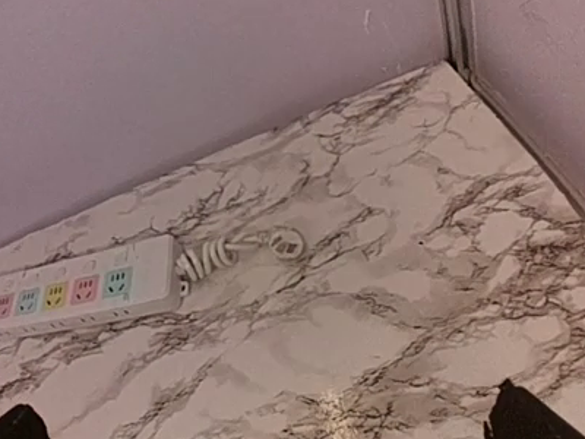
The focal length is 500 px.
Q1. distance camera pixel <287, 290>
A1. approx. 18.6 in

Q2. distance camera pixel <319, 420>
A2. approx. 15.2 in

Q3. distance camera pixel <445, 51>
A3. approx. 24.4 in

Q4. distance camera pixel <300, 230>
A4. approx. 20.1 in

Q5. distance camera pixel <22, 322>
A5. approx. 19.7 in

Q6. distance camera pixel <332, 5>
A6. approx. 21.1 in

